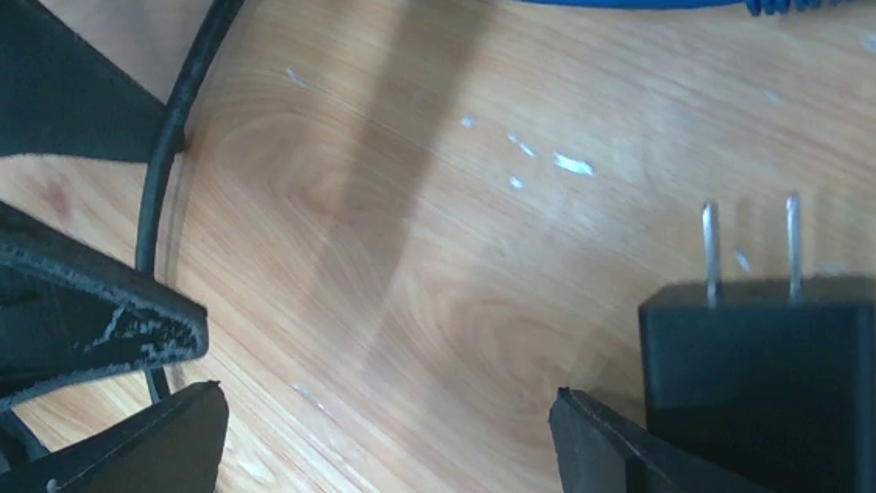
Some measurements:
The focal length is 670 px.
The gap between the jaw tips and the black power adapter is about 74 mm.
